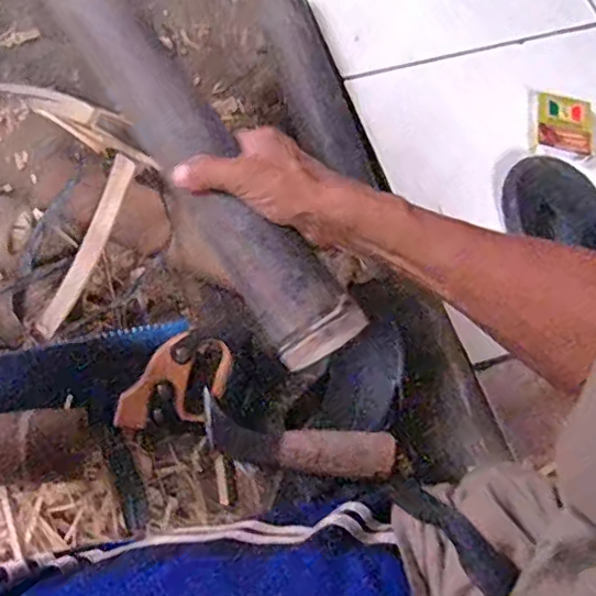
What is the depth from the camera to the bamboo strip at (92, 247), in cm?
69.7
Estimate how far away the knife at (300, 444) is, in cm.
65.8
